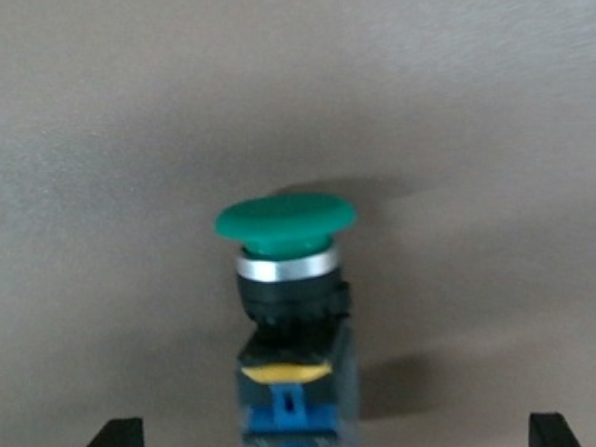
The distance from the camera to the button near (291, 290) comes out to 18.6 centimeters.
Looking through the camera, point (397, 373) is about 21.2 centimeters away.
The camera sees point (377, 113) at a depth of 19.4 centimeters.
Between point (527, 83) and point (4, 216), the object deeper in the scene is point (4, 216).
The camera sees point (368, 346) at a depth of 21.1 centimeters.
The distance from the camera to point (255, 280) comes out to 18.8 centimeters.
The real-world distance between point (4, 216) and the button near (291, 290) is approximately 10.2 centimeters.
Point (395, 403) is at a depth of 21.4 centimeters.
